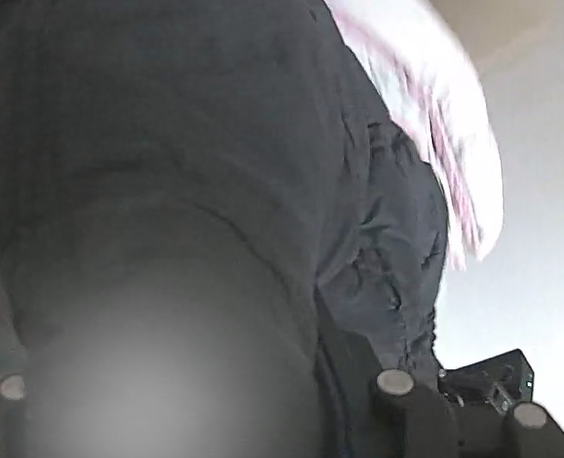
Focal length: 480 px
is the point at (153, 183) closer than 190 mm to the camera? yep
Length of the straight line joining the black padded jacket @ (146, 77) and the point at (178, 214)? The real-world distance between the black padded jacket @ (146, 77) and the point at (178, 214) is approximately 31 mm.
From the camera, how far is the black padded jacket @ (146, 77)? The black padded jacket @ (146, 77) has a depth from the camera of 93 mm.
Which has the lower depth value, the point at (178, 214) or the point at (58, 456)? Between the point at (178, 214) and the point at (58, 456), the one closer to the camera is the point at (58, 456).
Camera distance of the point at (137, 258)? In camera coordinates, the point at (137, 258) has a depth of 83 mm.
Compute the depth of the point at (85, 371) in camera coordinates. The camera sees the point at (85, 371) at a depth of 73 mm.
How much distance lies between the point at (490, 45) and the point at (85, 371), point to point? Going straight from the point at (490, 45) to the point at (85, 371) covers 3210 mm.
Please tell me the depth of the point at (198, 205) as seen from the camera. The estimated depth of the point at (198, 205) from the camera is 90 mm.
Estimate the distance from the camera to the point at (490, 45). The point at (490, 45) lies at roughly 2703 mm from the camera.
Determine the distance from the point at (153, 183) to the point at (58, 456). distance from the point at (153, 183) to the point at (58, 456) is roughly 54 mm
